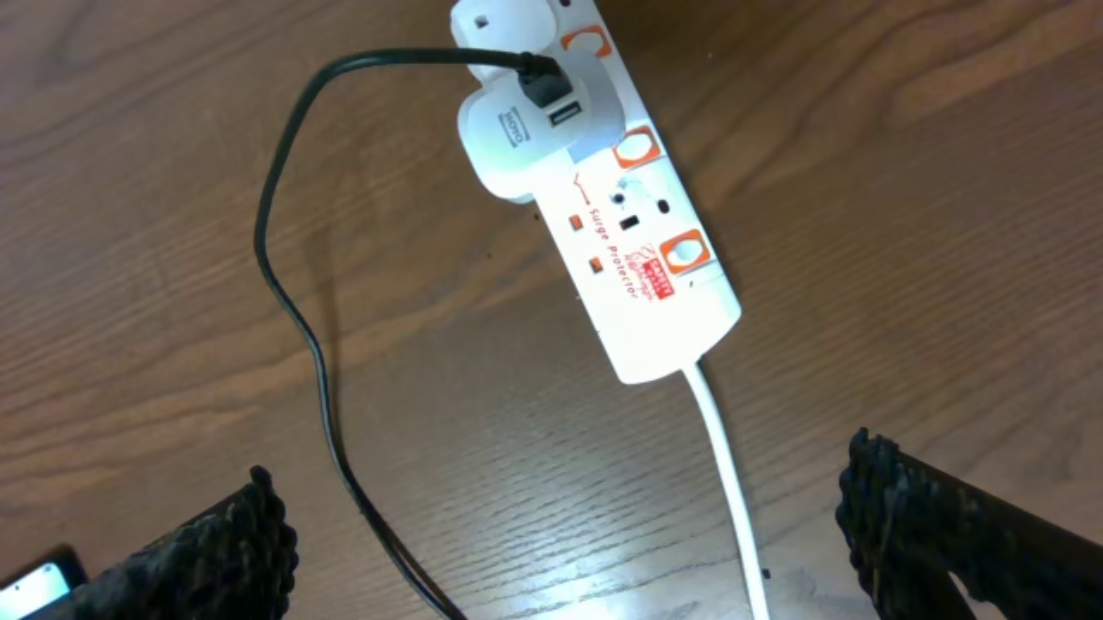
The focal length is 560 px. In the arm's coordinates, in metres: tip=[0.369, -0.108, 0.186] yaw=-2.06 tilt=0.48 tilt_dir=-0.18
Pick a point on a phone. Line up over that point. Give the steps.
Phone: pixel (47, 579)
Spot straight below the gripper: (608, 384)
Error right in the picture ≈ -0.341 m
Error up in the picture ≈ -0.126 m
Picture right, in the arm's axes = (cos(yaw), sin(yaw)) = (cos(-2.06), sin(-2.06)) = (-0.470, -0.883)
Picture up, in the arm's axes = (-sin(yaw), cos(yaw)) = (0.883, -0.470)
Move = error right × picture right + error up × picture up = -0.341 × (-0.470, -0.883) + (-0.126) × (0.883, -0.470) = (0.049, 0.360) m
New position = tip + move = (0.369, -0.108) + (0.049, 0.360) = (0.418, 0.252) m
Length of the move = √(0.049² + 0.360²) = 0.363 m
Lined up already (within 0.02 m)? 0.363 ≥ 0.02, so no
